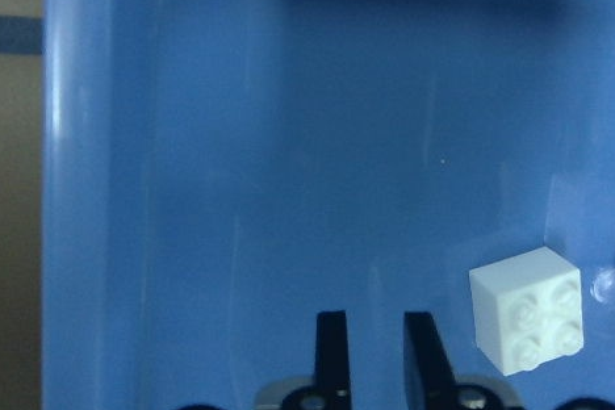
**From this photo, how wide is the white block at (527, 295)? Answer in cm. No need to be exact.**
4 centimetres

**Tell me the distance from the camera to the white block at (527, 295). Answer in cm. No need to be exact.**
20 centimetres

